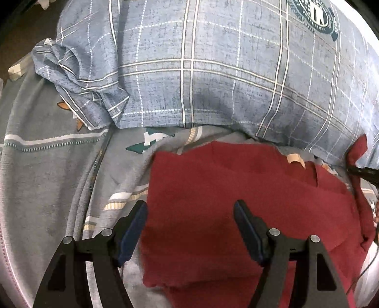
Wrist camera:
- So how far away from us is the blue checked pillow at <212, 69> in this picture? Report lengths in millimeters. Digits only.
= 241
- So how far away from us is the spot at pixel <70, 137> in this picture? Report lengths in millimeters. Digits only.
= 196
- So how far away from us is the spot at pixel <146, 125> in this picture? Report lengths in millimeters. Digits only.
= 312
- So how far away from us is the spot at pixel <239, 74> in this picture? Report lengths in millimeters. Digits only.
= 243
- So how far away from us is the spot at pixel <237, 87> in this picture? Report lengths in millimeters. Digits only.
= 257
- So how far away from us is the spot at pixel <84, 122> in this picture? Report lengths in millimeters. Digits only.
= 228
